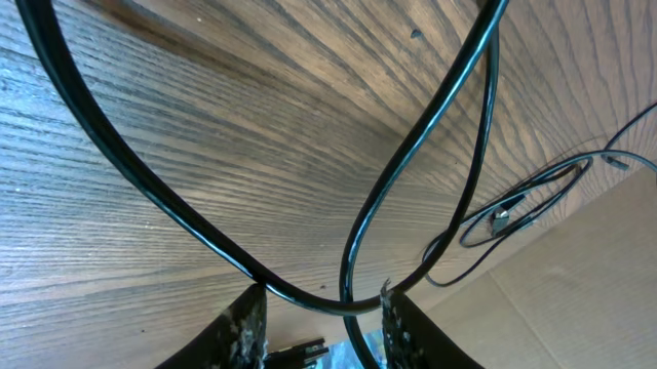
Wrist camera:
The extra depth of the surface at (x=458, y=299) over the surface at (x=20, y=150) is sixty-eight centimetres.
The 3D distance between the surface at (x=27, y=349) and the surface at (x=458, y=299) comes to seventy-seven centimetres.
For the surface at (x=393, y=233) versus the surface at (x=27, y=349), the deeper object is the surface at (x=393, y=233).
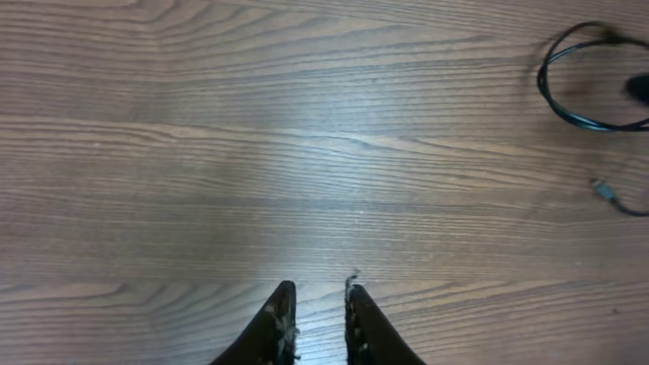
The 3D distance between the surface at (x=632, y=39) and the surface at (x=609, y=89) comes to seven centimetres.
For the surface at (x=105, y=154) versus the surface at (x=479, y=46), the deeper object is the surface at (x=479, y=46).
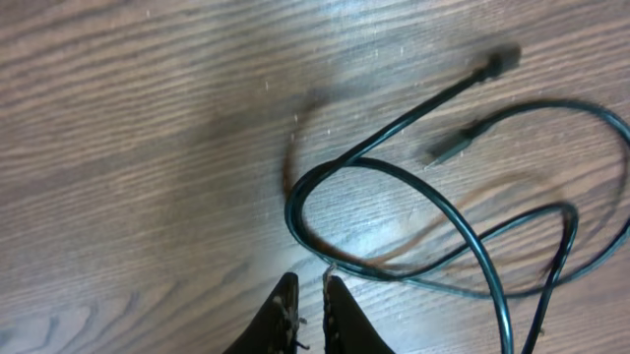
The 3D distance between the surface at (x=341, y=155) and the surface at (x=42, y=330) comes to twenty-four centimetres.
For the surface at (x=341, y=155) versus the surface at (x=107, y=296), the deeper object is the surface at (x=107, y=296).
